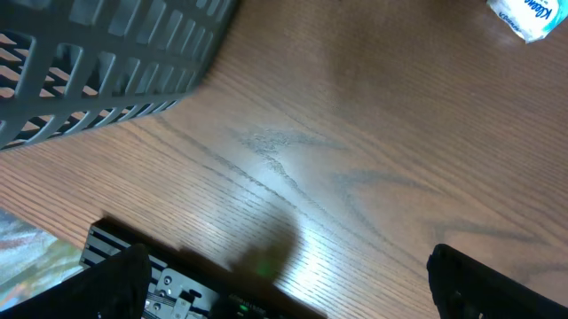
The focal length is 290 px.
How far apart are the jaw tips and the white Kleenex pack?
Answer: 28.7 centimetres
